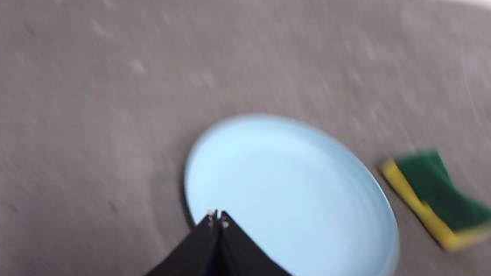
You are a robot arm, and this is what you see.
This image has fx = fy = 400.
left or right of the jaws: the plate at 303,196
right
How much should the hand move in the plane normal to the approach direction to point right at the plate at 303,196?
right 8.5 centimeters; down 11.4 centimeters
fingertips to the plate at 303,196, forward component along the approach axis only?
23.5 centimeters
